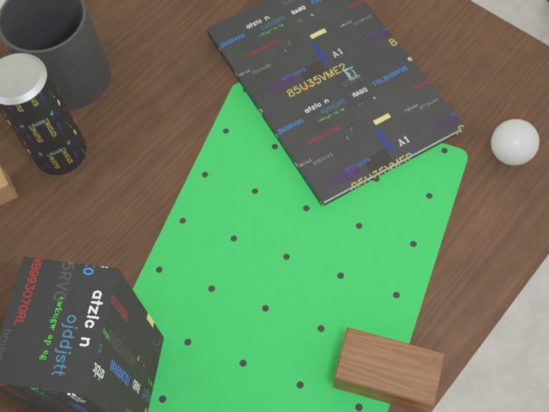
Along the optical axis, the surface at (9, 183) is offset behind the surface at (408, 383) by 116 mm.
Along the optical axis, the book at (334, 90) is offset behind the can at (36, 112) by 114 mm.
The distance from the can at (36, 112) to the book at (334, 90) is 291 mm.
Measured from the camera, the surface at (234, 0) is 816 mm away.
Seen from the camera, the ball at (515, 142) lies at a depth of 679 mm.
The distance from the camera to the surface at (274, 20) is 786 mm.
